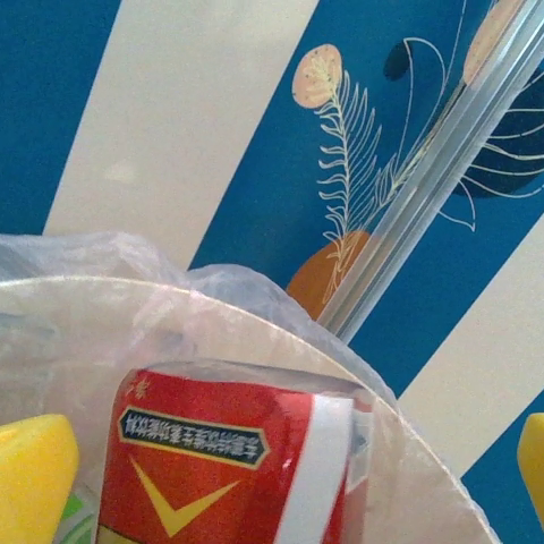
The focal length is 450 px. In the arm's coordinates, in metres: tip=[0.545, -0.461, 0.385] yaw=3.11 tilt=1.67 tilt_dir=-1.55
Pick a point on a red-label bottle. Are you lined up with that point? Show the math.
Red-label bottle: pixel (222, 465)
Where the gripper would land if lowered straight down: (298, 437)
Offset right in the picture ~ -0.013 m
Offset up in the picture ~ -0.004 m
Picture right, in the arm's axes = (cos(yaw), sin(yaw)) = (cos(3.11), sin(3.11)) = (-1.000, 0.032)
Picture up, in the arm's axes = (-sin(yaw), cos(yaw)) = (-0.032, -1.000)
Move = offset right * picture right + offset up * picture up = -0.013 * (-1.000, 0.032) + (-0.004) * (-0.032, -1.000) = (0.013, 0.004) m
New position = tip + move = (0.545, -0.461) + (0.013, 0.004) = (0.558, -0.457) m
Length of the move = sqrt(0.013**2 + 0.004**2) = 0.014 m
Lined up (within 0.02 m)? 0.014 < 0.02, so yes
